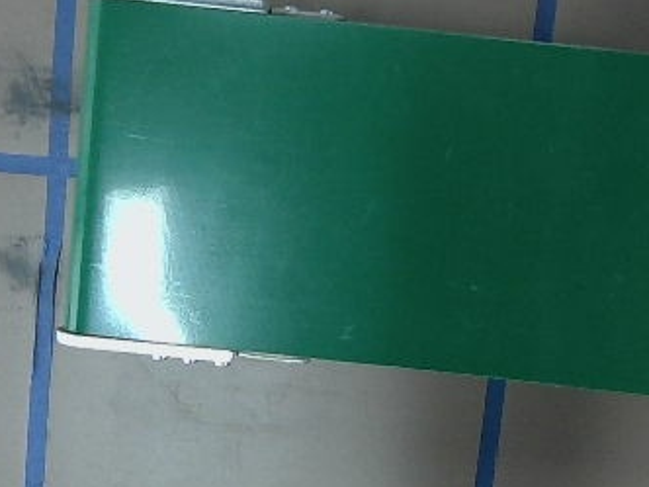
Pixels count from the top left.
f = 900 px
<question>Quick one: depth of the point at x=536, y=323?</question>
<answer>40.7 cm</answer>
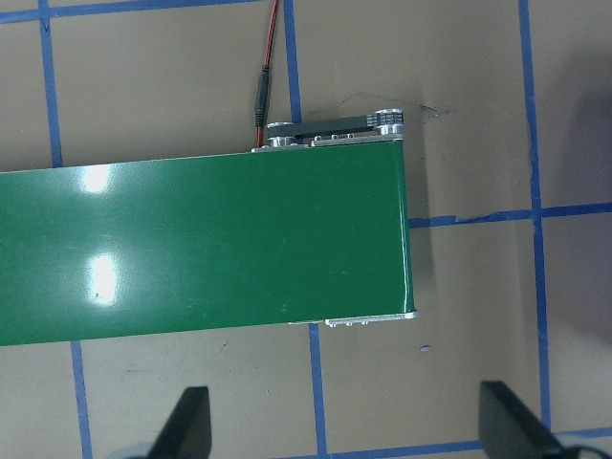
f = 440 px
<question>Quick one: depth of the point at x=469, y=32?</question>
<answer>44.1 cm</answer>
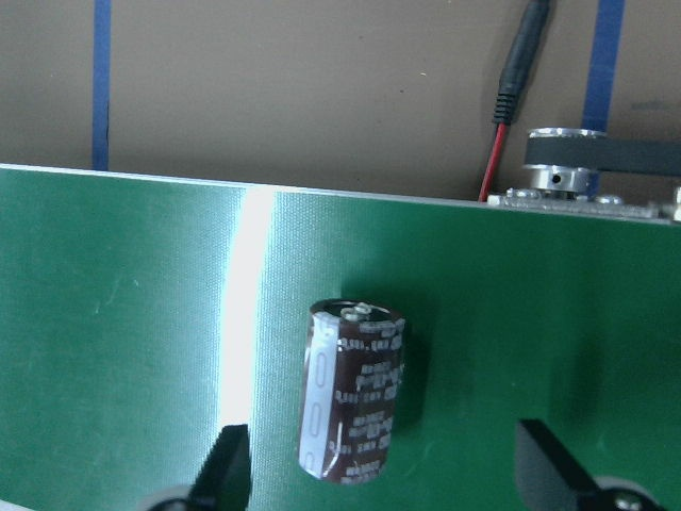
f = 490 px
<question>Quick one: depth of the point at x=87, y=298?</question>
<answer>20.0 cm</answer>
